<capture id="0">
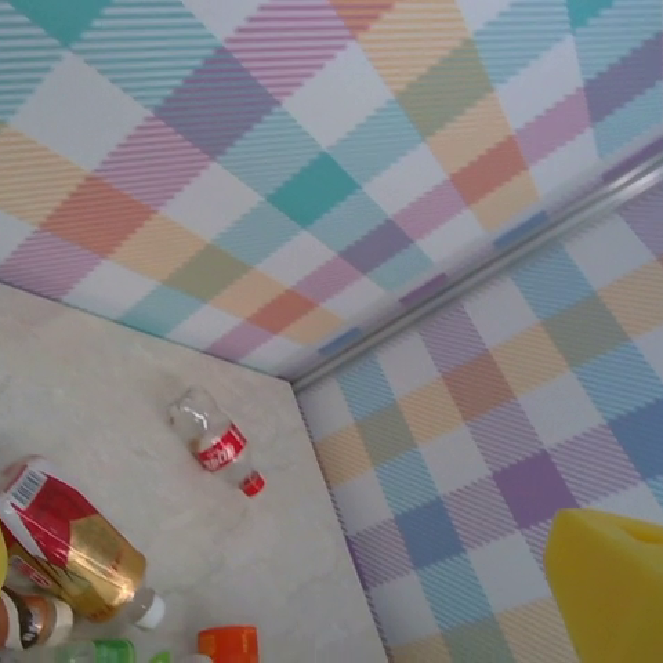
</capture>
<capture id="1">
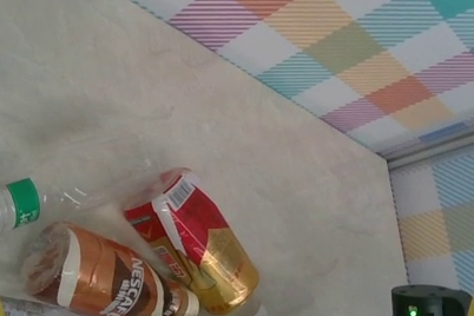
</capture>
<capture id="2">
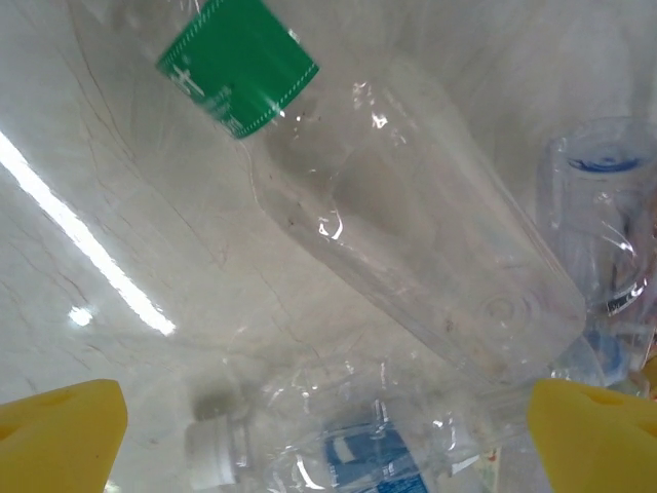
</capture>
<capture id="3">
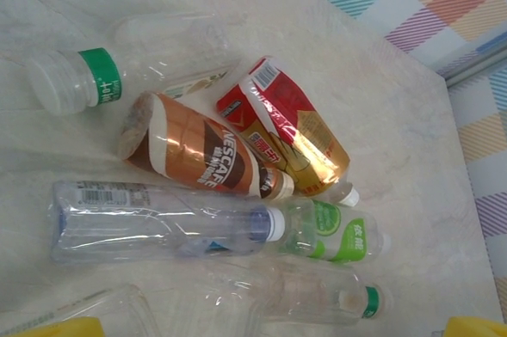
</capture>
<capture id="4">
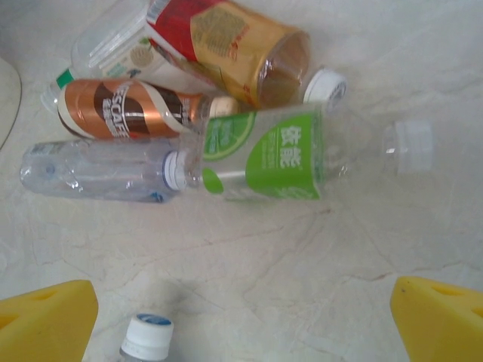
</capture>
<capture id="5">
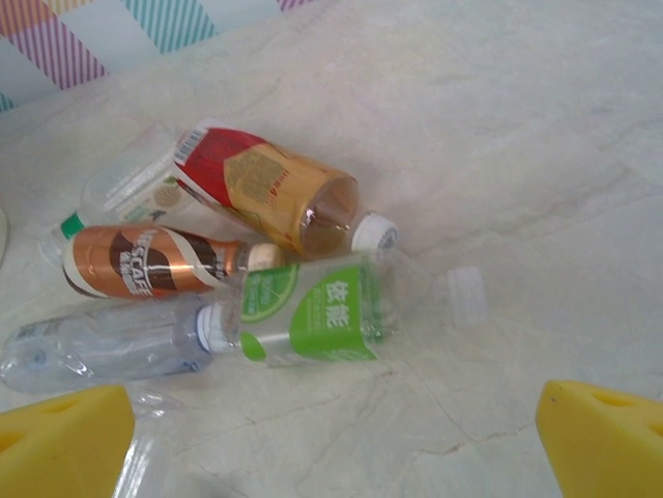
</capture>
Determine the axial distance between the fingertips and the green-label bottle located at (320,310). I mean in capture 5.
4.6 inches
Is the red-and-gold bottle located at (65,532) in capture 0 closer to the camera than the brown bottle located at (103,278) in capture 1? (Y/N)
N
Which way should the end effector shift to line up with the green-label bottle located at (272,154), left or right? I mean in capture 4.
right
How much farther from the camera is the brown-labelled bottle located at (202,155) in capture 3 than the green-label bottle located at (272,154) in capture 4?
2.9 inches
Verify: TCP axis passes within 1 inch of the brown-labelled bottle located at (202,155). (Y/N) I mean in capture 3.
N
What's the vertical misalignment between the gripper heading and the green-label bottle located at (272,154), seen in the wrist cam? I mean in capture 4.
up by 0.3 inches
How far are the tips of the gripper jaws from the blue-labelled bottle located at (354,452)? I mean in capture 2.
6.5 inches
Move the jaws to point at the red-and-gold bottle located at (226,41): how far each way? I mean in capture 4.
left by 0.4 inches / up by 2.7 inches
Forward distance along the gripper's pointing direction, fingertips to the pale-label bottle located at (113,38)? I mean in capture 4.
9.8 inches
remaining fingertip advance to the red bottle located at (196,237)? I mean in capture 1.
10.6 inches
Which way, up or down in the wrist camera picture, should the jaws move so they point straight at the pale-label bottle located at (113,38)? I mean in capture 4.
up
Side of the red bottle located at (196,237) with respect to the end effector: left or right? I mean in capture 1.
left
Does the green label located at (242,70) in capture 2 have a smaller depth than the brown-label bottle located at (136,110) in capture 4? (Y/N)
Y
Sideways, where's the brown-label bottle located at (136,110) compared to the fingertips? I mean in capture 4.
left by 3.4 inches
